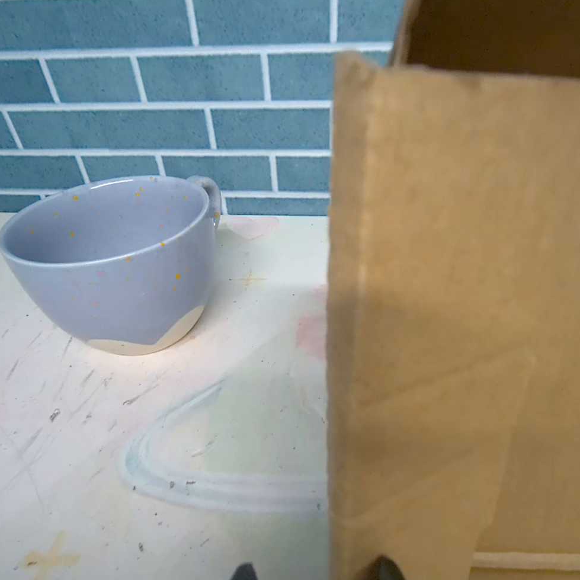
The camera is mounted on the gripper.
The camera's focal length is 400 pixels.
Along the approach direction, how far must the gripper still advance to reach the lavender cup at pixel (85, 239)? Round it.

about 23 centimeters

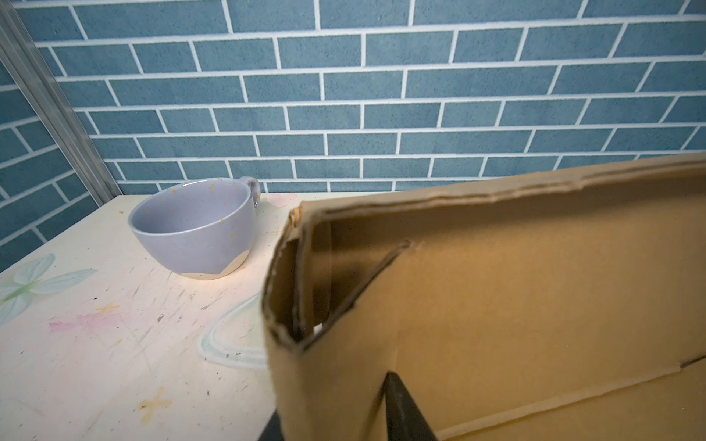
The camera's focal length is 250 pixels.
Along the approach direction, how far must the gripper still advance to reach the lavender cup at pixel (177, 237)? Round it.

about 14 centimeters

